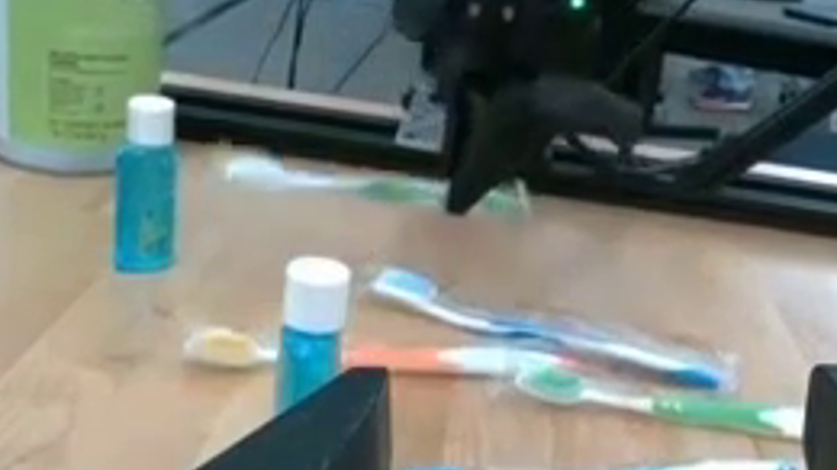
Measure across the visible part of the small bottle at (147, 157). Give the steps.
True size: about 9.4 cm
Endpoints: (144, 272), (150, 95)
Size in pixels = sqrt((150 - 144)^2 + (272 - 95)^2) = 177 px
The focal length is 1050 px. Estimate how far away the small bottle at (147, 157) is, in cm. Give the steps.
Distance = focal length * true size / size in pixels = 1050 * 9.4 / 177 = 55.8 cm
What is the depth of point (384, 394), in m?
0.101
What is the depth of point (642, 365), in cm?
52.7
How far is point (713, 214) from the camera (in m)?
0.759
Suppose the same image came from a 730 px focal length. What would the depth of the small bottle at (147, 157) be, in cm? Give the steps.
Distance = focal length * true size / size in pixels = 730 * 9.4 / 177 = 38.8 cm
